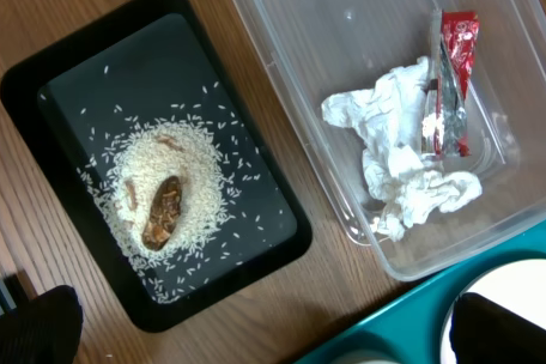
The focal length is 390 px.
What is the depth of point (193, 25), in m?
0.367
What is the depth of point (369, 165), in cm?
36.9
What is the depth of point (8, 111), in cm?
34.0
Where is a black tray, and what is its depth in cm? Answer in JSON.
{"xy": [145, 42], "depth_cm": 36.8}
